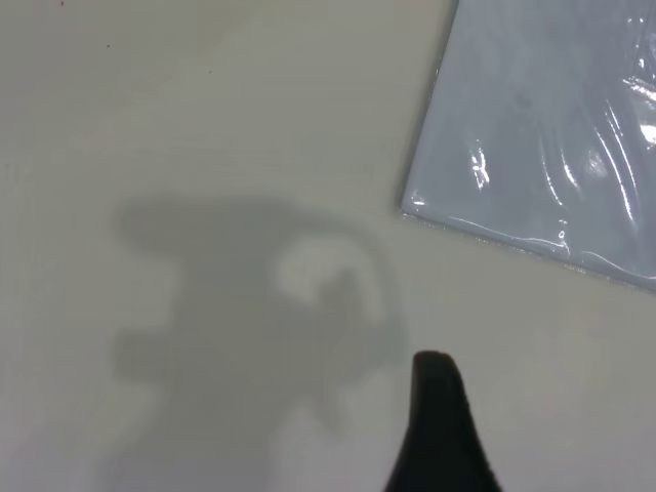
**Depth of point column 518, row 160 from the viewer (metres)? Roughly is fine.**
Point column 518, row 160 is at a depth of 0.38m.

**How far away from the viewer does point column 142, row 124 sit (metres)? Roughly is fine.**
In this image, the depth of point column 142, row 124 is roughly 0.34m.

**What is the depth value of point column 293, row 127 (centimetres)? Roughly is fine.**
Measured from the camera, point column 293, row 127 is 35cm away.

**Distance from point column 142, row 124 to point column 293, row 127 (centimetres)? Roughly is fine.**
distance from point column 293, row 127 to point column 142, row 124 is roughly 8cm

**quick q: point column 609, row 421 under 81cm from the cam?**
Yes

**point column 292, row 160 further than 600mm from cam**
No

